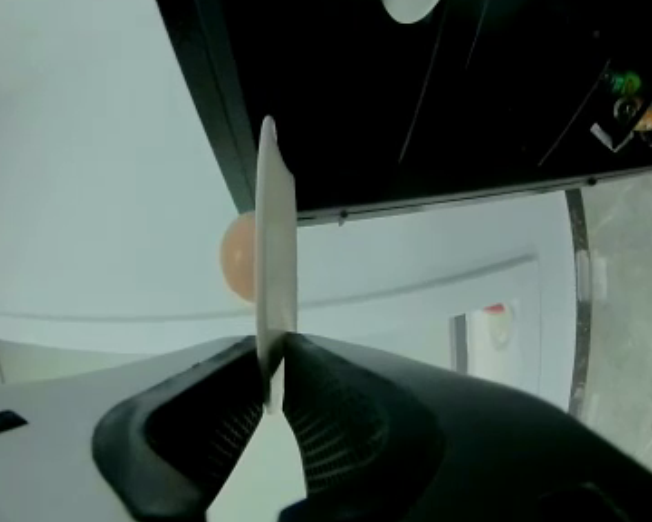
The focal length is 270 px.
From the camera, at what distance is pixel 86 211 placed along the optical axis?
62.2cm

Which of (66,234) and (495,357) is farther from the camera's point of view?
(495,357)

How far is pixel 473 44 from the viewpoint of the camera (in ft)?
1.089

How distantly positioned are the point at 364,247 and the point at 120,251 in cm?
68.2

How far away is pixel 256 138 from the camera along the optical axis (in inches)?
7.20

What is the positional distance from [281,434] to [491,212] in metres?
0.951

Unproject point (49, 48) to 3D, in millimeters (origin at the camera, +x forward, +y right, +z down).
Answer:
(435, -890, -654)

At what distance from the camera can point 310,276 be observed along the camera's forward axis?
2.340 ft

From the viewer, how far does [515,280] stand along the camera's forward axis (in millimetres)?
780

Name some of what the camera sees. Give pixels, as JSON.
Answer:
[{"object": "plate", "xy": [270, 214]}, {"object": "food", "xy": [236, 252]}]

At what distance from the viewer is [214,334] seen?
0.701m

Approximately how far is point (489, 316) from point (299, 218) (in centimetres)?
87.5

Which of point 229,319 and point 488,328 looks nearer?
point 229,319

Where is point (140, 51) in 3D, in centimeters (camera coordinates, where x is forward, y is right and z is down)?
(55.8, -56.0, -62.7)

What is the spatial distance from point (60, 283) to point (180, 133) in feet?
2.053

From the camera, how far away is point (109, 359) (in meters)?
0.791

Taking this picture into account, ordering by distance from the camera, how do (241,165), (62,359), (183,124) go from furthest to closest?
(62,359) > (183,124) > (241,165)

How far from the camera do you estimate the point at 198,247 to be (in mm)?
672
